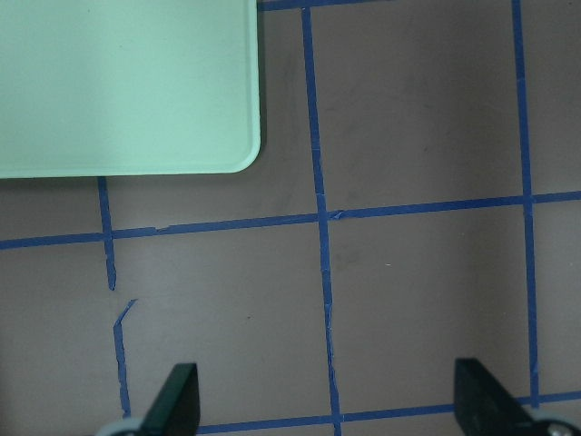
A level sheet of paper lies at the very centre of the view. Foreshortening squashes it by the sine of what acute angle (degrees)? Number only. 85
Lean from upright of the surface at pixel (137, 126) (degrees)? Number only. 89
